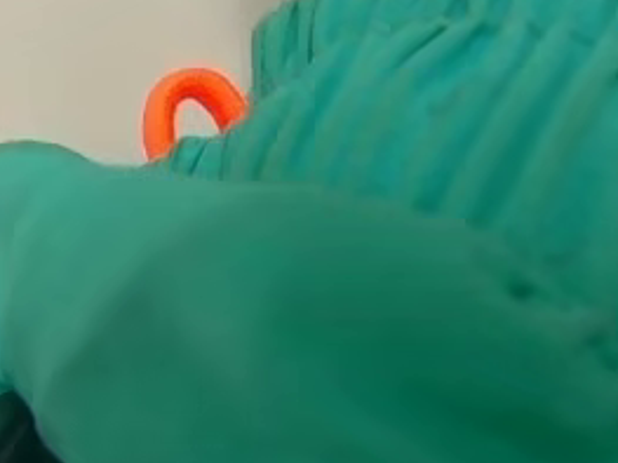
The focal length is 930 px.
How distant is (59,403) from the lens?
0.071 m

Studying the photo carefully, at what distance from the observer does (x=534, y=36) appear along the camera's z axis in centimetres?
9.1

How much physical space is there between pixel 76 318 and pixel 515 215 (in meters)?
0.037

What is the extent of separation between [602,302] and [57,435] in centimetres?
4.4

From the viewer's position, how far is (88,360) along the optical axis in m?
0.071

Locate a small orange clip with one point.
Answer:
(193, 104)

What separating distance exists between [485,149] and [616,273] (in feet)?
0.049

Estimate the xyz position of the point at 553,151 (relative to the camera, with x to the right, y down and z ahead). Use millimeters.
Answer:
(20, -6, 82)

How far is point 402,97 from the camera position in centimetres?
8.7

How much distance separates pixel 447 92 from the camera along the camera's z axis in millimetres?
88

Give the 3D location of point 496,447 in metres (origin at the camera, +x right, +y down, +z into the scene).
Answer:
(0.013, 0.015, 0.066)

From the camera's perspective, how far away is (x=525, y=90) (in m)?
0.085

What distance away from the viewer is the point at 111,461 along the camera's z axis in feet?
0.224

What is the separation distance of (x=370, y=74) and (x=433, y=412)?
1.42 inches

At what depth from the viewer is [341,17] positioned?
9.9 centimetres
